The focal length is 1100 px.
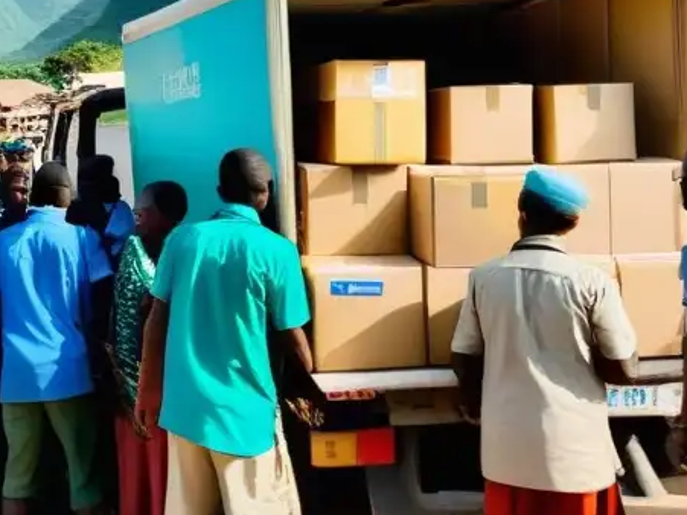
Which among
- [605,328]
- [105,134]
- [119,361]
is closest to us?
[605,328]

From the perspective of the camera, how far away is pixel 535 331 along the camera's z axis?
3189mm

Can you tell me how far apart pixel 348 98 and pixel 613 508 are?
1.60 m

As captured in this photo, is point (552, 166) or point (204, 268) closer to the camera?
point (204, 268)

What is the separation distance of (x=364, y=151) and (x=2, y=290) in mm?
1504

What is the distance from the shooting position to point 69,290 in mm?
4194

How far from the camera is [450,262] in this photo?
3.85 m

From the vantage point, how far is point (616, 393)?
3982 millimetres

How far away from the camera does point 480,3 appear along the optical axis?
5.46 meters

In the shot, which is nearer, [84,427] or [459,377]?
[459,377]

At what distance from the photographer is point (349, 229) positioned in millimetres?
3995

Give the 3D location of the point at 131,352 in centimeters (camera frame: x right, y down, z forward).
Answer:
(-77, 34, 399)

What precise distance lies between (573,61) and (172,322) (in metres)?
2.56

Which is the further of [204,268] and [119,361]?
[119,361]

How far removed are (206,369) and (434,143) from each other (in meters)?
1.29

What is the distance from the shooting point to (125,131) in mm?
9728

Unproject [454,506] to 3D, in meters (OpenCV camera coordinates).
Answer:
(0.38, 0.86, 3.99)

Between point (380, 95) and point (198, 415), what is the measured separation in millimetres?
1317

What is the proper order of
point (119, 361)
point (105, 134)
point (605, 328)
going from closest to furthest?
1. point (605, 328)
2. point (119, 361)
3. point (105, 134)

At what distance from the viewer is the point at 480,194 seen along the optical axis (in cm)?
387

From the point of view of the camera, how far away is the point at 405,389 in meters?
3.78

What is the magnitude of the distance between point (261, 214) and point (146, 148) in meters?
2.71

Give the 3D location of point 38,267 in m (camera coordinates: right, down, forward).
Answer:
(-1.17, 0.04, 4.16)
